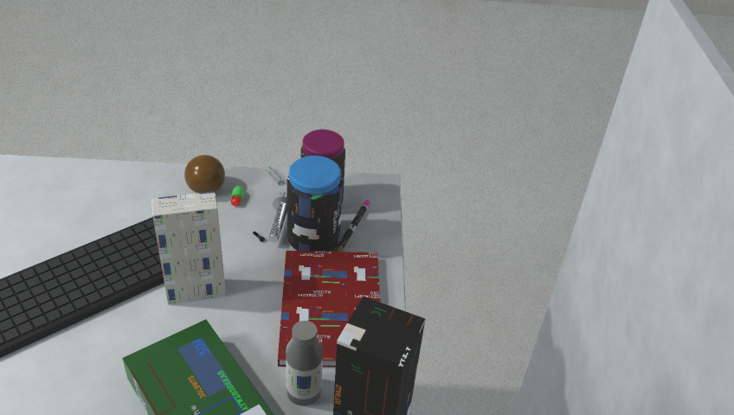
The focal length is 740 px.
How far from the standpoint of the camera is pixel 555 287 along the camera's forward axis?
152.4cm

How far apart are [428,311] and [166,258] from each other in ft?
4.328

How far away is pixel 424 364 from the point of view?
207.5cm

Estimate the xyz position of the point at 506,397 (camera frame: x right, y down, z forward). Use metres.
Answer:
(0.378, 0.514, 2.009)

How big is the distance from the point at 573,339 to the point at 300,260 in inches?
22.78

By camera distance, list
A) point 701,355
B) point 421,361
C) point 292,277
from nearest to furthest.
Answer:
point 701,355, point 292,277, point 421,361

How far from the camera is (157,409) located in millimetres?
886

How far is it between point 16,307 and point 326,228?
44.6 centimetres

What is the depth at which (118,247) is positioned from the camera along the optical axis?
1123 mm

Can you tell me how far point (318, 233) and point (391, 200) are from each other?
0.639ft

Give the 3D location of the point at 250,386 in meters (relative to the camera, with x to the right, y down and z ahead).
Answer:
(-0.144, 0.221, 0.918)

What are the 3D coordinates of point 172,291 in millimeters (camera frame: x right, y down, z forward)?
(-275, 119, 1051)

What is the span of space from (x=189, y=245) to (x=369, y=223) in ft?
1.082

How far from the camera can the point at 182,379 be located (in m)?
0.920

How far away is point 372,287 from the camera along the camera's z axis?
3.593 ft

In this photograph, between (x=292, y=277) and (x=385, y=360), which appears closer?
(x=385, y=360)

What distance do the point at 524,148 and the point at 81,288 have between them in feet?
6.939

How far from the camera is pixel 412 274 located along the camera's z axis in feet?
7.656

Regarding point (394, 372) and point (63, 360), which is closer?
point (394, 372)

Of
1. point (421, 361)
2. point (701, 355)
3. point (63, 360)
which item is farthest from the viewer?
point (421, 361)

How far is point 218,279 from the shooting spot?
105.8cm

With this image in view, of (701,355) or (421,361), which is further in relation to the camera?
(421,361)

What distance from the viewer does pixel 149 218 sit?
1200 mm
